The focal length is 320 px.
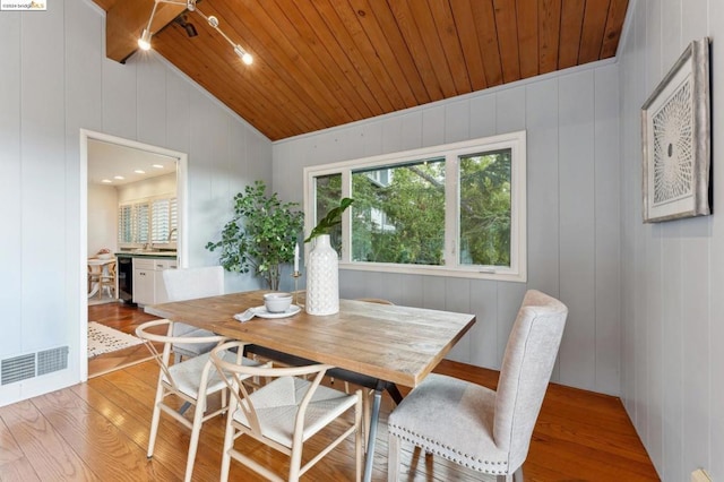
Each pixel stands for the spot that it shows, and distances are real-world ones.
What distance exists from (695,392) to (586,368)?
1355 millimetres

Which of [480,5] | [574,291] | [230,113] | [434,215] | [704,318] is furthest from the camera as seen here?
[230,113]

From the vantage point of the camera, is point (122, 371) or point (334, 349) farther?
point (122, 371)

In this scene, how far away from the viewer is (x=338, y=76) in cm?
286

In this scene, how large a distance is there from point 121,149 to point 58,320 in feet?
9.47

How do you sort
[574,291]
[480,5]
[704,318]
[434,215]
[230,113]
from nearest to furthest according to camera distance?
[704,318]
[480,5]
[574,291]
[434,215]
[230,113]

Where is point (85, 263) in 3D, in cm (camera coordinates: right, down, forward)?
(-222, 18, 259)

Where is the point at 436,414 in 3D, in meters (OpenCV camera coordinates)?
(0.28, 0.66, 1.22)

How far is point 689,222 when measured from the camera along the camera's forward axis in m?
1.21

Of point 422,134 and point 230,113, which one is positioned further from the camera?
point 230,113

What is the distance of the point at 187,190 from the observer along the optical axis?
3.32m

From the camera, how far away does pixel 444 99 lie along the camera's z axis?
2.88m

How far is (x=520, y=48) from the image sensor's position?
7.48 ft

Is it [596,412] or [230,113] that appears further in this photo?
[230,113]

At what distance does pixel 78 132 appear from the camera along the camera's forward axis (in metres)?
2.55

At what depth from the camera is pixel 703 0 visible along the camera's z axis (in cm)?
110

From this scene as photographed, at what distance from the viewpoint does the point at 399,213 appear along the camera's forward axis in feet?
10.6

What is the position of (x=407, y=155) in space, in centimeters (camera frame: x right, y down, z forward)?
(44, -82, 310)

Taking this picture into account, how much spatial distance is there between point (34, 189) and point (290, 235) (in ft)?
6.75

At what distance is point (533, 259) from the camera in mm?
2527

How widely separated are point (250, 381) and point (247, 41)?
269 cm

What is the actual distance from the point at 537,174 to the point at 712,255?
1577 millimetres

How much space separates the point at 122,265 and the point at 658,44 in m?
6.87
